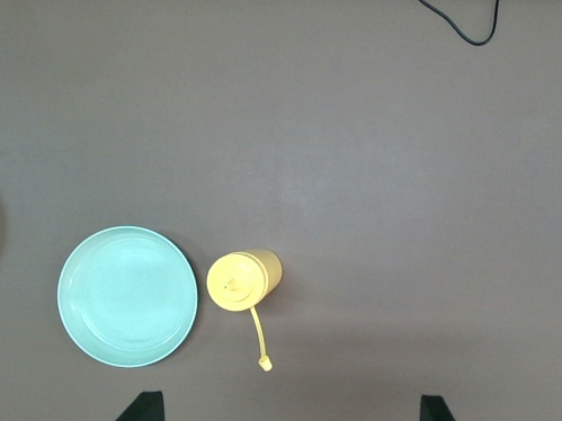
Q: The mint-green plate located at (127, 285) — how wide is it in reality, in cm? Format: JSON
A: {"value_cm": 19.6}
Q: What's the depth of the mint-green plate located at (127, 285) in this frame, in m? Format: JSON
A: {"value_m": 0.623}
